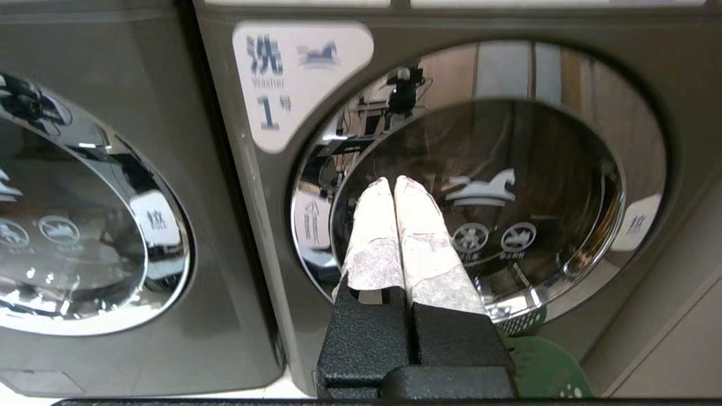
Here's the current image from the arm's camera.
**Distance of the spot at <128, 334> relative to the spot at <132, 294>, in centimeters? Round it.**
15

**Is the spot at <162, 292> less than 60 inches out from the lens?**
yep

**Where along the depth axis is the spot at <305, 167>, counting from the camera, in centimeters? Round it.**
48

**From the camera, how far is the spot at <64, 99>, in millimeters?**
434

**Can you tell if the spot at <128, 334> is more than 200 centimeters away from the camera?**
nope

